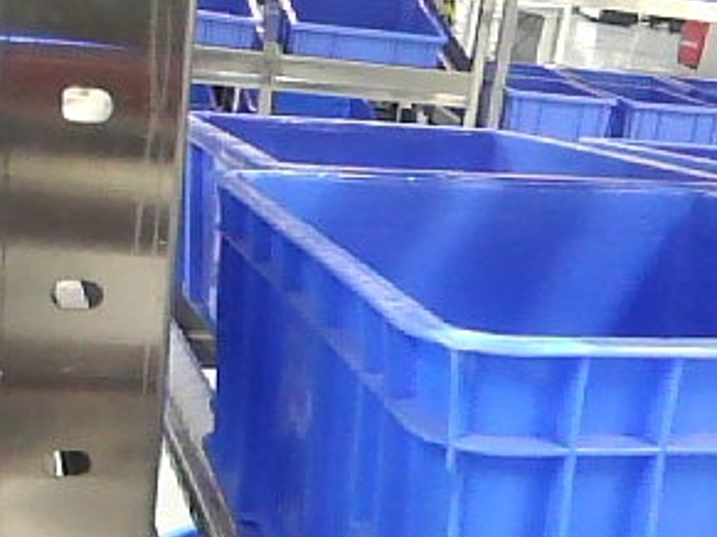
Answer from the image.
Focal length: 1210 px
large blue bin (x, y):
(705, 471)
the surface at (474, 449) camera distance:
31.3 cm
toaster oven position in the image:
not in the image
